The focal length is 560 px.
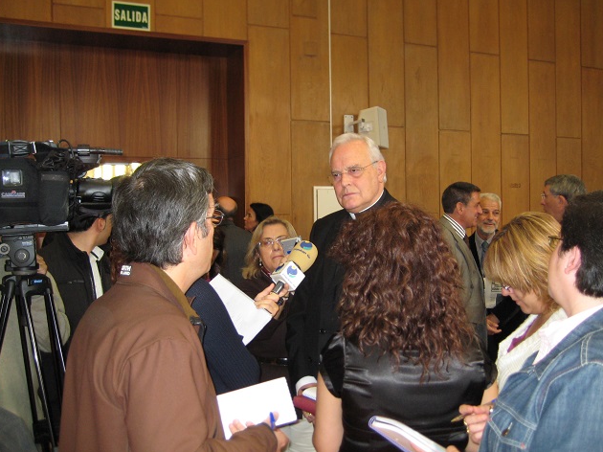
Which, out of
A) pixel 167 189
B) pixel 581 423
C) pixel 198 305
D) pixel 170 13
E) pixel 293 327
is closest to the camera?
pixel 581 423

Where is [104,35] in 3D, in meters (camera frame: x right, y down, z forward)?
(-1.79, -1.73, 5.07)

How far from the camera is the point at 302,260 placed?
206cm

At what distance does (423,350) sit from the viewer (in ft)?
4.38

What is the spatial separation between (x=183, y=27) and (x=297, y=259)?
12.9 feet

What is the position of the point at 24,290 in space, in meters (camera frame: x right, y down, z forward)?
(-0.94, 0.22, 1.90)

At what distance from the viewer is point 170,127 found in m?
5.72

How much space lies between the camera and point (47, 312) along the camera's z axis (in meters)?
1.98

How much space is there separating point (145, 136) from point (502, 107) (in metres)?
3.98

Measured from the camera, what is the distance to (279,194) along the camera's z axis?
556 cm

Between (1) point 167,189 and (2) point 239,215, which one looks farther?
(2) point 239,215

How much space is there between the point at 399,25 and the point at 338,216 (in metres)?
4.13

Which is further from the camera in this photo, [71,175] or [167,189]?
[71,175]

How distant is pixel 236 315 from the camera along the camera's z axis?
197 cm

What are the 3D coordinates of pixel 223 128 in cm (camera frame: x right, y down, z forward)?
(-82, -102, 586)

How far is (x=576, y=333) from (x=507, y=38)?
6202 mm

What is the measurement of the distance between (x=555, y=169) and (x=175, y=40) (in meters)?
4.55

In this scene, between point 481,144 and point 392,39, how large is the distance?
1.56 metres

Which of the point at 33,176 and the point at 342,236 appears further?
the point at 33,176

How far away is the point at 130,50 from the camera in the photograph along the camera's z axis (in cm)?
553

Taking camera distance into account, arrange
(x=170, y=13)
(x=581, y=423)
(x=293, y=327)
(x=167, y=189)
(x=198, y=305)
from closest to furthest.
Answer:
(x=581, y=423), (x=167, y=189), (x=198, y=305), (x=293, y=327), (x=170, y=13)

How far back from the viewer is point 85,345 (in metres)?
1.20

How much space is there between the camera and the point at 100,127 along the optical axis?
5.48 meters
